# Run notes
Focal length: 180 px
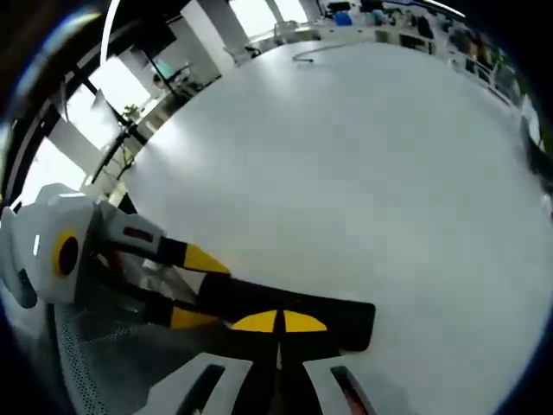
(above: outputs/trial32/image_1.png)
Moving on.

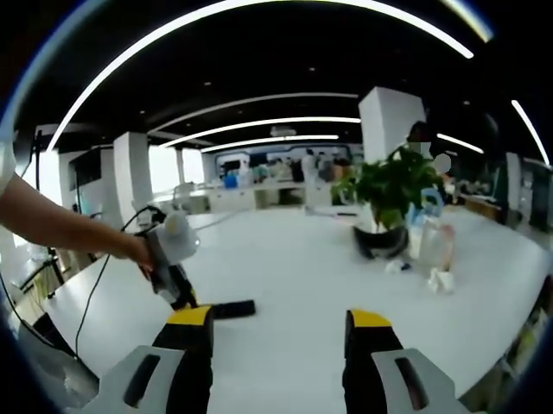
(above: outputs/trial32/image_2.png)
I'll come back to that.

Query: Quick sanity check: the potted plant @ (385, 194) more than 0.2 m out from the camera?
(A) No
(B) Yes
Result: (B)
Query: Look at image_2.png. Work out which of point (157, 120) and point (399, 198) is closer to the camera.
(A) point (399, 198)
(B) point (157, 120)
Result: (A)
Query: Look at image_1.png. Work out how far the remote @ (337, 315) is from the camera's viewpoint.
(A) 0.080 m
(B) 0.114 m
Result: (B)
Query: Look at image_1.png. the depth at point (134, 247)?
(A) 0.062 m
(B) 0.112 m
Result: (B)
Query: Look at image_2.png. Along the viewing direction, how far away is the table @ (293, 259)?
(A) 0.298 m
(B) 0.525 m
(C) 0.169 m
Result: (B)
